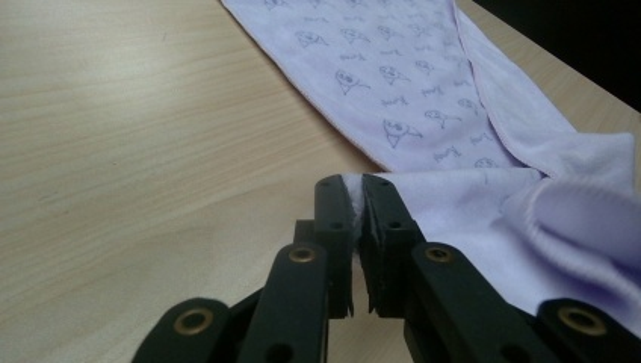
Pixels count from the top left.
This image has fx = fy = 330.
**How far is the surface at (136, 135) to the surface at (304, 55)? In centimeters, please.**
Estimated: 15.4 cm.

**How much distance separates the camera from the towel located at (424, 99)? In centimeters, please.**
It's roughly 28.8 cm from the lens.

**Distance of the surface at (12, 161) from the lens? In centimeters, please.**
I'd say 14.5 cm.

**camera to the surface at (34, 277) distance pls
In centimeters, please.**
The depth is 12.3 cm.

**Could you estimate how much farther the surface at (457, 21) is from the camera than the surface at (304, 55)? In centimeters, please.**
Something like 17.0 cm.

